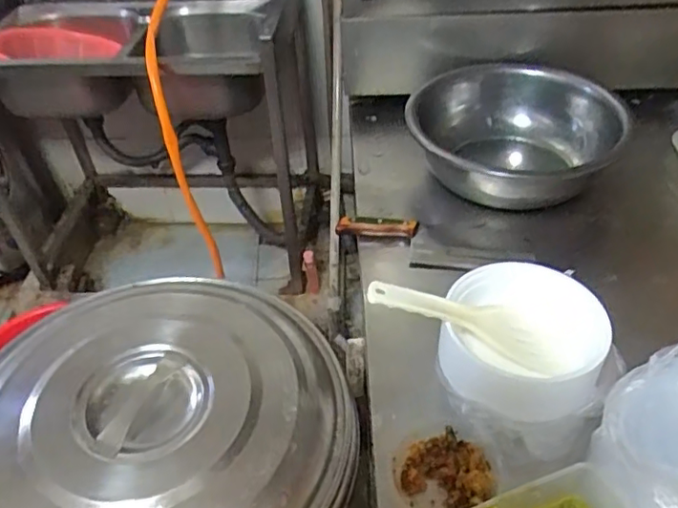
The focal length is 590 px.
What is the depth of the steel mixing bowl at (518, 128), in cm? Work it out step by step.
Endpoints: (403, 112), (625, 142)
Actual size ~ 37.4 cm
Size in pixels = sqrt((625 - 403)**2 + (142 - 112)**2) = 224 px
Distance from the camera = focal length * actual size / size in pixels = 590 * 37.4 / 224 = 98.5 cm
